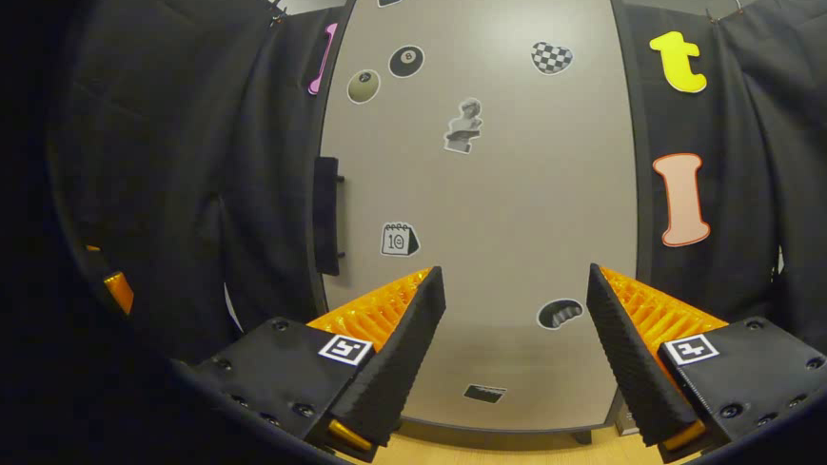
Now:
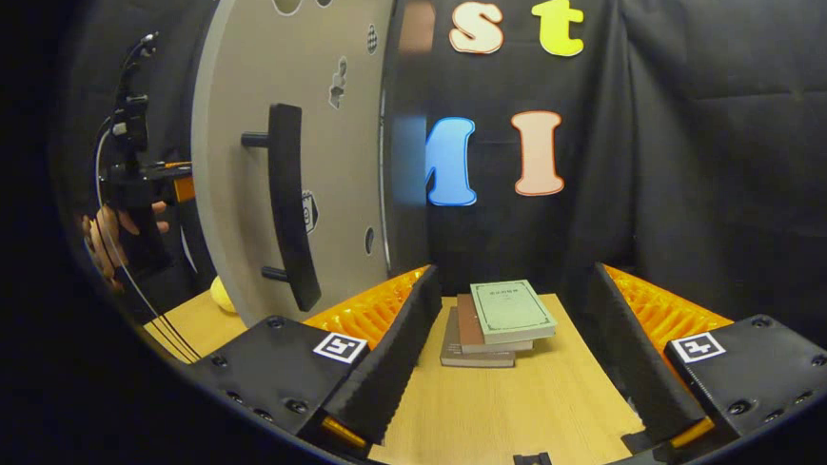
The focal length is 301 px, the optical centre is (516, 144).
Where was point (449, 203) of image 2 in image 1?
hidden
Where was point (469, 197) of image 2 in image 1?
hidden
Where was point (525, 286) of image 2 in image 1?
hidden
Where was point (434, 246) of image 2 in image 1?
hidden
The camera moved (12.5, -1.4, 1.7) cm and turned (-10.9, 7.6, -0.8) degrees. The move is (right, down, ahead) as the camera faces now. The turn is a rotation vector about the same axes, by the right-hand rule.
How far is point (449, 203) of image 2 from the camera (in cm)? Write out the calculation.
In image 1: hidden, so can't triangulate
Depth ≈ 91.2 cm
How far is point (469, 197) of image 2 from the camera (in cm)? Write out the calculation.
In image 1: hidden, so can't triangulate
Depth ≈ 92.3 cm
